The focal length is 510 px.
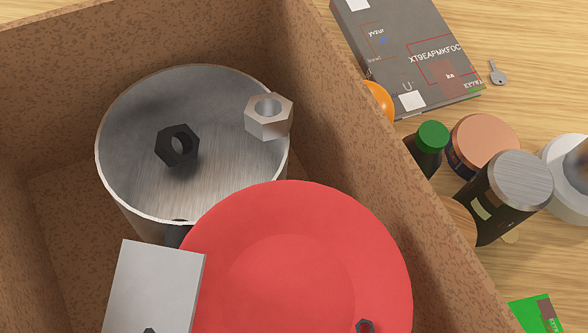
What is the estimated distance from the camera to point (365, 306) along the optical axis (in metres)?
0.380

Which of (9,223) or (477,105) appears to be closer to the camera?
(9,223)

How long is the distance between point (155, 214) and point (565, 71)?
22.90 inches

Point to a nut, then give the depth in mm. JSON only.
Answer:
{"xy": [185, 140], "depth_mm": 531}

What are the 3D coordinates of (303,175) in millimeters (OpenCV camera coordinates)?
(11, 10, 590)

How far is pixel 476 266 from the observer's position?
13.11 inches

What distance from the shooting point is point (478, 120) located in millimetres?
610

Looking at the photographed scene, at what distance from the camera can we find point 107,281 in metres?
0.516

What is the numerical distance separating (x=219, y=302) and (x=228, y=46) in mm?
265

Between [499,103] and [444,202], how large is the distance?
254mm

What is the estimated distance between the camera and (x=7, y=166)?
0.497m

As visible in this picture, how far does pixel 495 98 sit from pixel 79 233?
537mm

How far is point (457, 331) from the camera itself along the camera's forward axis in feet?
1.270

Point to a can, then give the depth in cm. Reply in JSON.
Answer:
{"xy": [506, 193], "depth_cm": 47.1}

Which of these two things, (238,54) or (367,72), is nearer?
(238,54)

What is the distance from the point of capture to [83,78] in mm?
460

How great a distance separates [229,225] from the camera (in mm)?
378

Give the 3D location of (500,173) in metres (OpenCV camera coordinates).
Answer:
(0.196, 0.007, 0.479)

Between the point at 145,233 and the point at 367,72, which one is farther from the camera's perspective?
the point at 367,72

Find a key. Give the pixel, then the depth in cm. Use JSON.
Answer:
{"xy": [496, 75], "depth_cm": 68.4}
